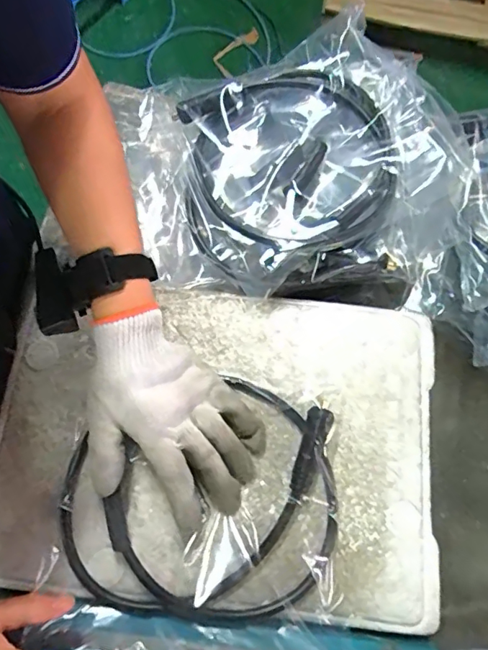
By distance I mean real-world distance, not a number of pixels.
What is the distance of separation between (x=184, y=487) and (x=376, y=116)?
405 millimetres

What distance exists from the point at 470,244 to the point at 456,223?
0.026 metres

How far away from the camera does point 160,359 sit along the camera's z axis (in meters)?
0.405

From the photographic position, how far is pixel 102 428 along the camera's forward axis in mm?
390

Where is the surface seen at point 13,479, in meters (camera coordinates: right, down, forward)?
(-0.206, 0.138, 0.429)

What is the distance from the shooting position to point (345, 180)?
50.3cm

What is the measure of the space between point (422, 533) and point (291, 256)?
0.276 meters

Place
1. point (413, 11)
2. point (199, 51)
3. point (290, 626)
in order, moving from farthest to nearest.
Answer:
point (413, 11), point (199, 51), point (290, 626)

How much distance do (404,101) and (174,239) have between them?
281 millimetres

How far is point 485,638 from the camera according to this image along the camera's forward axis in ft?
1.437

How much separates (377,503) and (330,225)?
0.857ft

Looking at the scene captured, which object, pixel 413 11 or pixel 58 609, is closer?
pixel 58 609

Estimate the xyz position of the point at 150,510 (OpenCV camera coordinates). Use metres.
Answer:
(-0.083, 0.163, 0.423)

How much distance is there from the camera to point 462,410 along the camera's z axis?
0.538 meters

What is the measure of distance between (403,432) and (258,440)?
13.9cm

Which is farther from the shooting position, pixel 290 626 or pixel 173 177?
pixel 173 177

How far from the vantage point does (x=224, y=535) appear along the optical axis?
42.0 cm

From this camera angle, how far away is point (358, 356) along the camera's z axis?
0.472 meters

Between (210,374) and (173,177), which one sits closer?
(210,374)

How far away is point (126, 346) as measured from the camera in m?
0.393

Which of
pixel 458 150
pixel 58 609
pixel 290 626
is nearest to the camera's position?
pixel 58 609

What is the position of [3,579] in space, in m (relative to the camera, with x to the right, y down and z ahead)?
(-0.201, 0.213, 0.400)

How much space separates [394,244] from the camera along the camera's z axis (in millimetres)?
487
